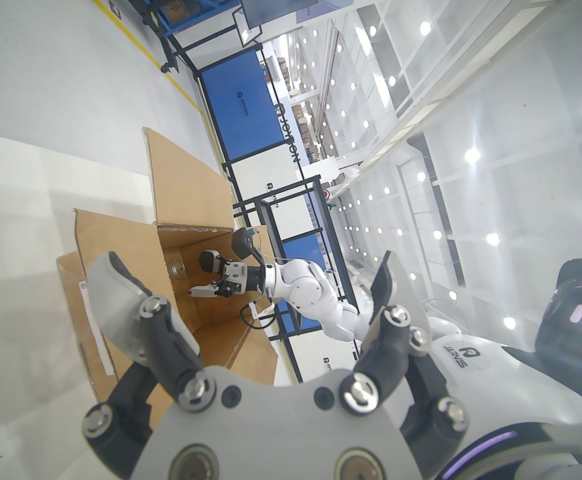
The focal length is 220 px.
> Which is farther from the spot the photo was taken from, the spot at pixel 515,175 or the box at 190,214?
spot at pixel 515,175
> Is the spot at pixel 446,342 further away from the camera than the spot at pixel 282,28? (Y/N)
N
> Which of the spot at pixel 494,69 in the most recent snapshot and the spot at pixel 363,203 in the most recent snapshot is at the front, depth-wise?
spot at pixel 494,69 in the most recent snapshot
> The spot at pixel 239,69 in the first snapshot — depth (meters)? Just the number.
3.17
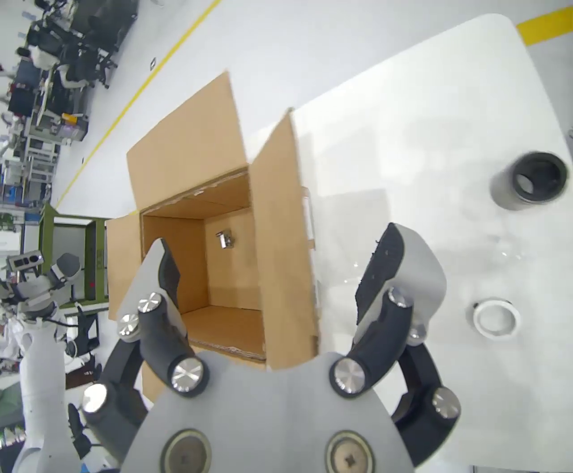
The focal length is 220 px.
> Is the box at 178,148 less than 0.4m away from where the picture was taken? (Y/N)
Y
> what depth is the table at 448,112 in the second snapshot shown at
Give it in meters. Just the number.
0.27
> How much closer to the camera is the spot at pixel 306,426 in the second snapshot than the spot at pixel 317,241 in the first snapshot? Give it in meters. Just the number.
3.29
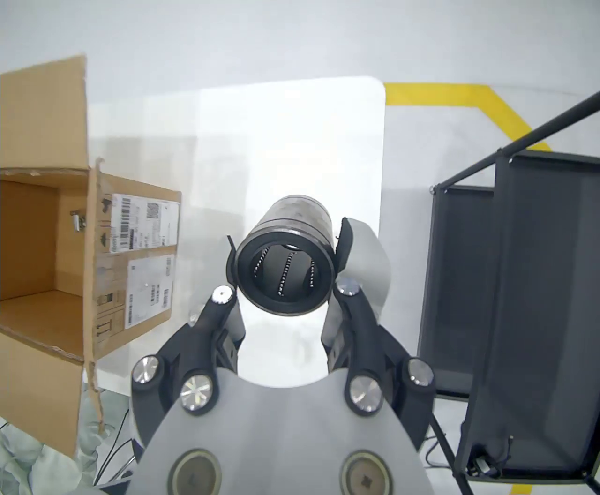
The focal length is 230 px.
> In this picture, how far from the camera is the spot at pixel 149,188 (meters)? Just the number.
0.32
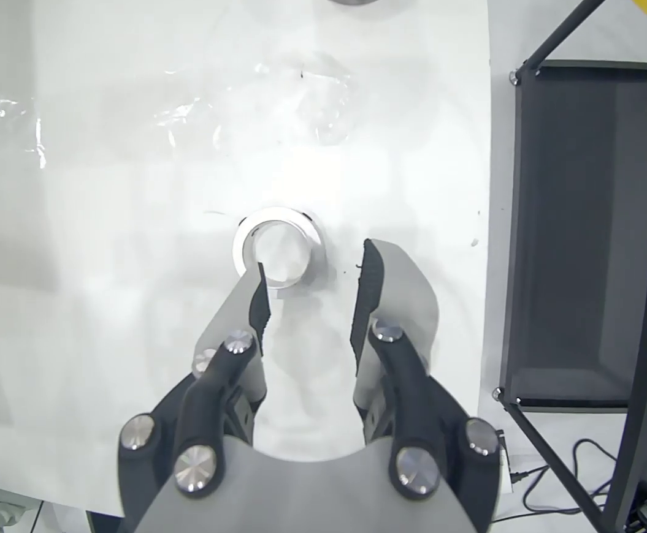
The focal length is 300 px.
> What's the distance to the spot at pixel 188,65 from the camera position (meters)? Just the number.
0.15
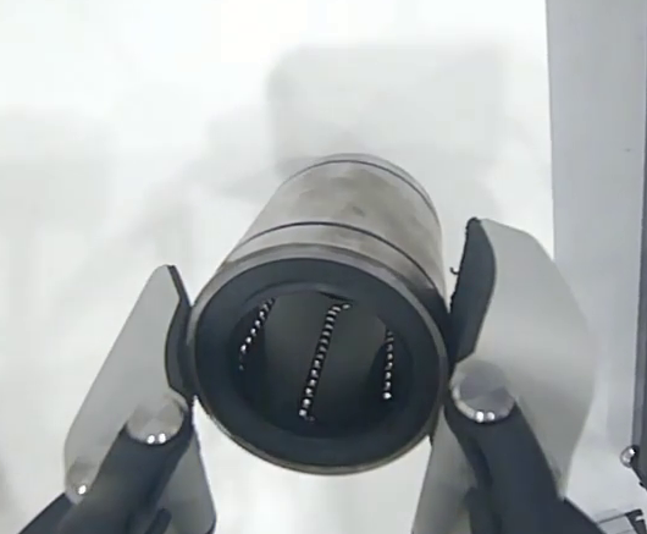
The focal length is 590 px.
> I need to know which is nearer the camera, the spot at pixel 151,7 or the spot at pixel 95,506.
spot at pixel 95,506
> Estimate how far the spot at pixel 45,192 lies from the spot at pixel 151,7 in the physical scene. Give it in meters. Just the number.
0.07
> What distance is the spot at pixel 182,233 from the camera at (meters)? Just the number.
0.19
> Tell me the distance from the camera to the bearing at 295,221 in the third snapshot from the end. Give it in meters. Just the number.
0.11
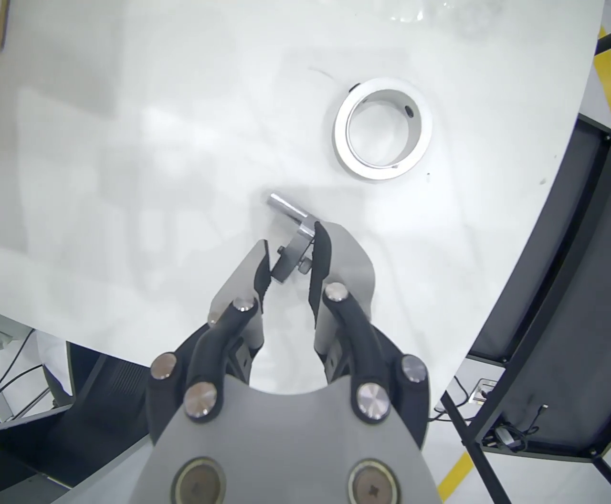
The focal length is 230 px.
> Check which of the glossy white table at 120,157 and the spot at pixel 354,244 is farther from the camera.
glossy white table at 120,157
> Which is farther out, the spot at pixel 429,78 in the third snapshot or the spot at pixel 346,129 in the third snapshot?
spot at pixel 429,78 in the third snapshot
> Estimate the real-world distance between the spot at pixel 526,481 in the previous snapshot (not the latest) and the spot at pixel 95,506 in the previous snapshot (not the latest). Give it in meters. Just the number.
0.06
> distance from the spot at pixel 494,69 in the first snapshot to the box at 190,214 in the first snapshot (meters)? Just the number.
5.51
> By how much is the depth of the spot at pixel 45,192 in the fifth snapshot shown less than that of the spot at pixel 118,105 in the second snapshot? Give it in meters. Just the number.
2.64
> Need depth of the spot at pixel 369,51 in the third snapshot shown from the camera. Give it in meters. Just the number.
0.95
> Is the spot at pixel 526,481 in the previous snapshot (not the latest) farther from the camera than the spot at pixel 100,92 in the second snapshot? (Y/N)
N
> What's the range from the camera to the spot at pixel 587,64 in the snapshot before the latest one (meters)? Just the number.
0.73
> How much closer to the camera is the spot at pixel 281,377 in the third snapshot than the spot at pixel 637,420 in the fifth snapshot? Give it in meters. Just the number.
0.46
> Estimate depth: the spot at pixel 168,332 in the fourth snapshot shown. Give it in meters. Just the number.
0.18
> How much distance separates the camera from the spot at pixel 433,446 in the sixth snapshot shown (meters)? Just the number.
0.91
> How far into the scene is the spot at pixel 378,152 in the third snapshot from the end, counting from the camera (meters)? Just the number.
0.15
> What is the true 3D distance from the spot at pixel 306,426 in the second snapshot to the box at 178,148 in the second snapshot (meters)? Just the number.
0.37
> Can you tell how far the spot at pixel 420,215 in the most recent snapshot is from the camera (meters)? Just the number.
0.13
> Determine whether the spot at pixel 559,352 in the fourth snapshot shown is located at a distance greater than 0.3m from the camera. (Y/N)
Y
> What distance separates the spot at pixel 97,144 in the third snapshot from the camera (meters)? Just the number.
0.45
